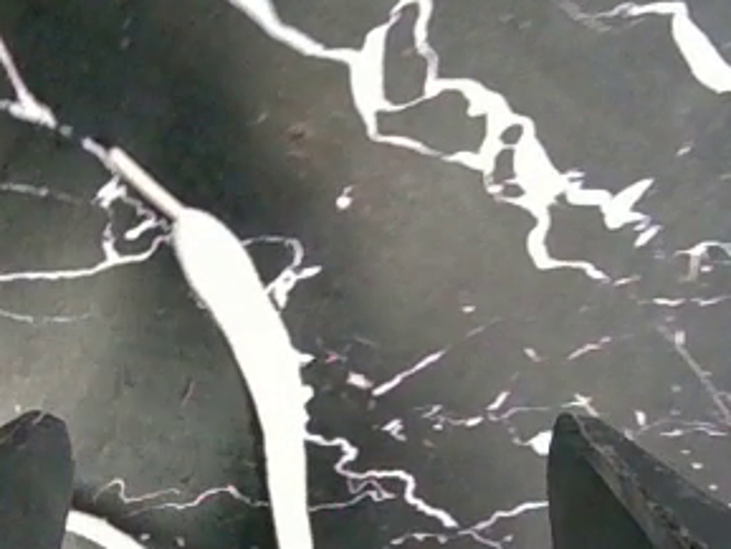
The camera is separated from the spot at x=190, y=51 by 188 millimeters.
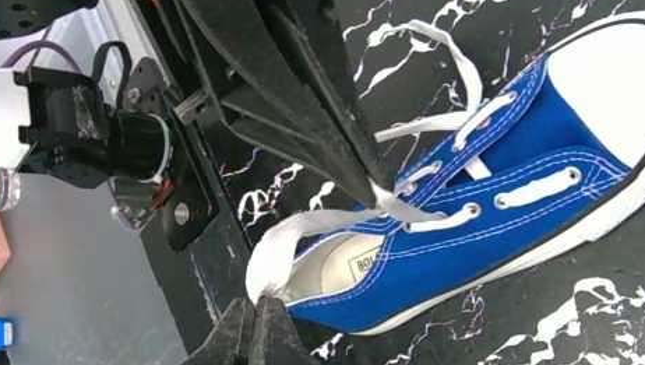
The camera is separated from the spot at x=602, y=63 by 290 millimeters.
